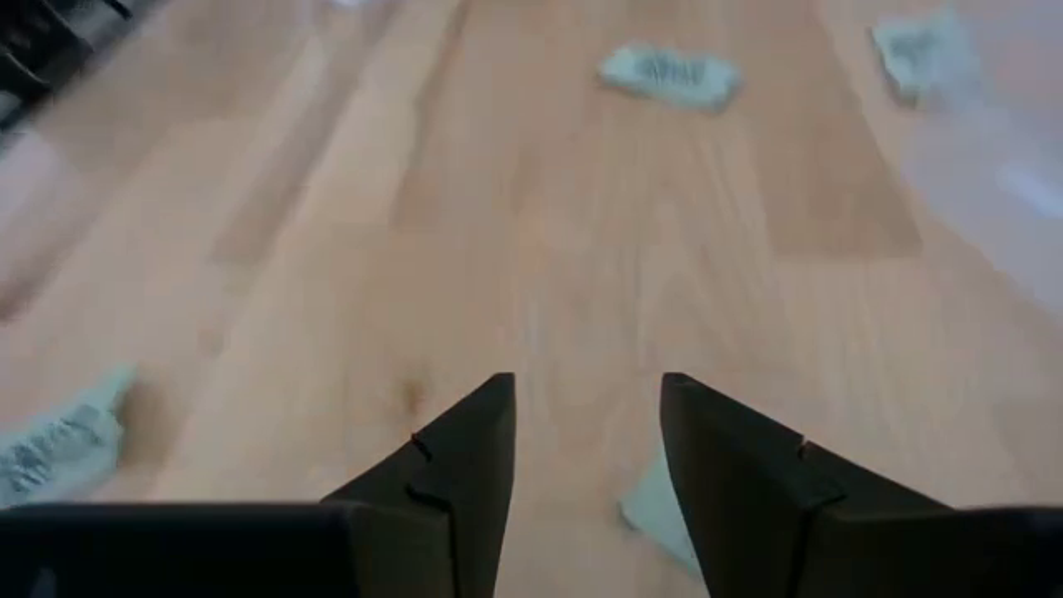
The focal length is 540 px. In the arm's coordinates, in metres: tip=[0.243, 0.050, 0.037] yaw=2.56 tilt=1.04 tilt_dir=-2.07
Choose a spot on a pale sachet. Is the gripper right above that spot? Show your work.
Pale sachet: at (653, 497)
Where the gripper would land: (597, 474)
Offset right in the picture: about 0.014 m
Offset up in the picture: about -0.006 m
Picture right, in the arm's axes = (cos(yaw), sin(yaw)) = (cos(2.56), sin(2.56)) = (-0.836, 0.549)
Picture up, in the arm's axes = (-sin(yaw), cos(yaw)) = (-0.549, -0.836)
Move = offset right * picture right + offset up * picture up = 0.014 * (-0.836, 0.549) + (-0.006) * (-0.549, -0.836) = (-0.008, 0.013) m
New position = tip + move = (0.243, 0.050) + (-0.008, 0.013) = (0.235, 0.063) m
Distance to move = sqrt((-0.008)^2 + 0.013^2) = 0.015 m
Lined up (within 0.02 m)? 0.015 < 0.02, so yes
